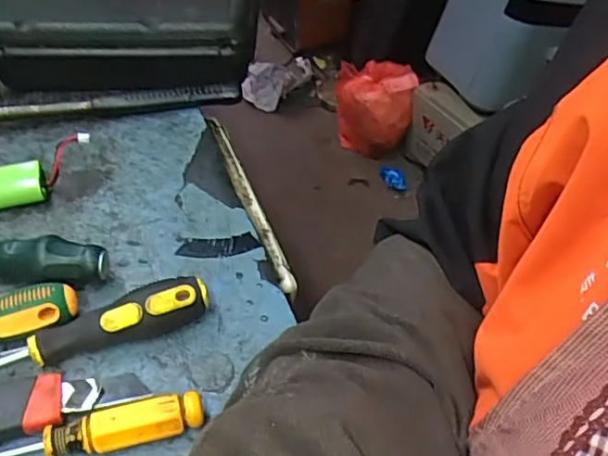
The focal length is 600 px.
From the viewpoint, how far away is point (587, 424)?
178mm

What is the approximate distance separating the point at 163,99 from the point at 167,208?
12.4cm

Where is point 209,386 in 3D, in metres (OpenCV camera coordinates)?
(-0.053, 0.089, 0.333)

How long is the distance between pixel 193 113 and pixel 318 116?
4.711 ft

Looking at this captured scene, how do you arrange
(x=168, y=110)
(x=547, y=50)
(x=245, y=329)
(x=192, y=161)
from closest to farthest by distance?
(x=245, y=329)
(x=192, y=161)
(x=168, y=110)
(x=547, y=50)

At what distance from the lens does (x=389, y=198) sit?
1.641 metres

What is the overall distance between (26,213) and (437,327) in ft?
1.005

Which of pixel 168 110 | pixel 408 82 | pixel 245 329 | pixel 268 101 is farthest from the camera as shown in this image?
pixel 268 101

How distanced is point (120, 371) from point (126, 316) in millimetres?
33

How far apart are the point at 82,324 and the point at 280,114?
1.632m

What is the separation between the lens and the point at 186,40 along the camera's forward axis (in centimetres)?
50.0

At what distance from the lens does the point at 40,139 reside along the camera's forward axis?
492mm

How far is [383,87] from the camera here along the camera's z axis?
1.676 m

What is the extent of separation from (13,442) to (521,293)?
25.7 cm

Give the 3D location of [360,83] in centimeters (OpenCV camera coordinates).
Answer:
(15.7, -40.6, 168.8)

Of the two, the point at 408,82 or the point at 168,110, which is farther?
the point at 408,82

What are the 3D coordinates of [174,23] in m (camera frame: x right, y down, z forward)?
(-0.110, -0.174, 0.503)

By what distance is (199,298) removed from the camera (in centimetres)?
34.9

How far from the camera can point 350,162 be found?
1.749m

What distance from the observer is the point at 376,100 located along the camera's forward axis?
166.8 centimetres

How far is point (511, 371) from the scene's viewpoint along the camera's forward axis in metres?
0.246

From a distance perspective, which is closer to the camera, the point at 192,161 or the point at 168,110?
the point at 192,161

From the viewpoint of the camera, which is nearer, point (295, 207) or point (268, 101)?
point (295, 207)
